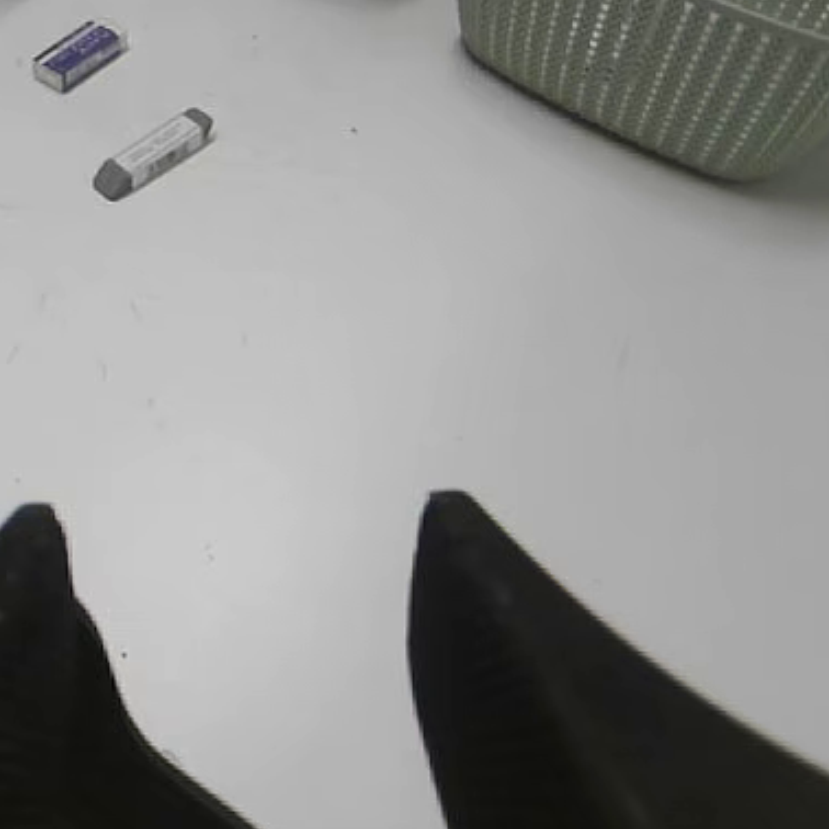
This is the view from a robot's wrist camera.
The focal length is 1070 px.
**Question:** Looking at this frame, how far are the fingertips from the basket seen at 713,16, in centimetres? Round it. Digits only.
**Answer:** 40

